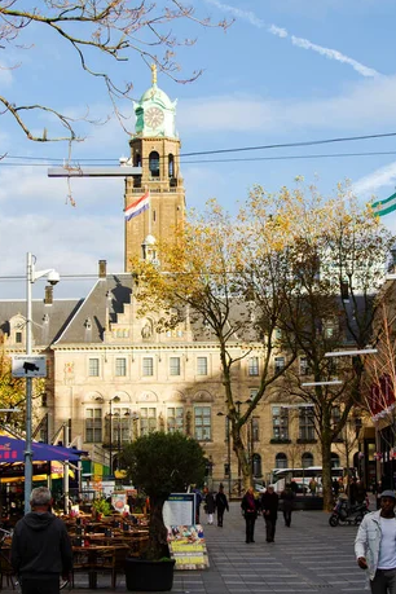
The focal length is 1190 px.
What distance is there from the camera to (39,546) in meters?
11.1

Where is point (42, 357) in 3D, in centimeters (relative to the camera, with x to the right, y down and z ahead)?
(-311, 121, 2365)

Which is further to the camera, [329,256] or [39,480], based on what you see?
[329,256]

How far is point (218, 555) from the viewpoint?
101ft

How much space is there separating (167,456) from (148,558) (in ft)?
8.12

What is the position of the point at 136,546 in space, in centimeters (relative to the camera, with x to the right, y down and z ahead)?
(-131, 534, 2533)

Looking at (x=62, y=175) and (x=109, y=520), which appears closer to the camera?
(x=62, y=175)

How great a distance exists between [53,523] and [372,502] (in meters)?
55.4

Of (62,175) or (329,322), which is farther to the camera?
(329,322)

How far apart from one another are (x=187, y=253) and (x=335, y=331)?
813 cm

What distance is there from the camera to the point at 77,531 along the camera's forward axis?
25031mm

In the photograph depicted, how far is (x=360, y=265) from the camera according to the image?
50542 mm

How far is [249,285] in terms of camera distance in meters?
50.6

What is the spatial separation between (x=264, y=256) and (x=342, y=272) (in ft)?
11.5

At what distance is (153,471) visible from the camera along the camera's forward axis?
22.2m

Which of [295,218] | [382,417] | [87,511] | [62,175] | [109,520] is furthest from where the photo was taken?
[382,417]

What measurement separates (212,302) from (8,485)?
56.2ft

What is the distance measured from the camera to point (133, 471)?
884 inches

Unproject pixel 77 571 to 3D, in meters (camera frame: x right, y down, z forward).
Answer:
(-2.25, 5.09, 22.00)

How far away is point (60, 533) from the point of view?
11.3 meters

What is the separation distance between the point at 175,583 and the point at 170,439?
9.18ft

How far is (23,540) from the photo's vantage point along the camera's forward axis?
1114 centimetres

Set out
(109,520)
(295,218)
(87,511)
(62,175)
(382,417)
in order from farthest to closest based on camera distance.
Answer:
(382,417) → (295,218) → (87,511) → (109,520) → (62,175)
